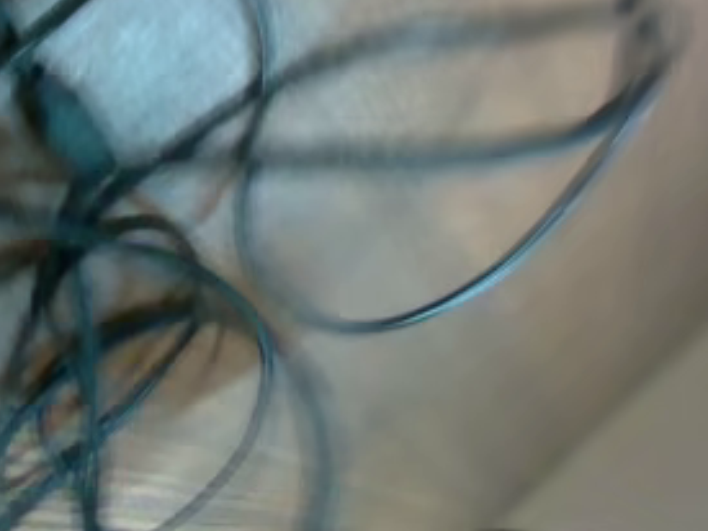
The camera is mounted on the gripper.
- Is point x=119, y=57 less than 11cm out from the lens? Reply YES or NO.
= NO.
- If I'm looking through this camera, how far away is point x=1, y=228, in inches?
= 6.9
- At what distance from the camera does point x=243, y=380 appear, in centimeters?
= 30.1
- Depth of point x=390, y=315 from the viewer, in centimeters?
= 35.3
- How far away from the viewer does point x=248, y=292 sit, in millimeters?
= 263
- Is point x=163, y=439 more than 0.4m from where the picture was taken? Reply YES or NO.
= NO.
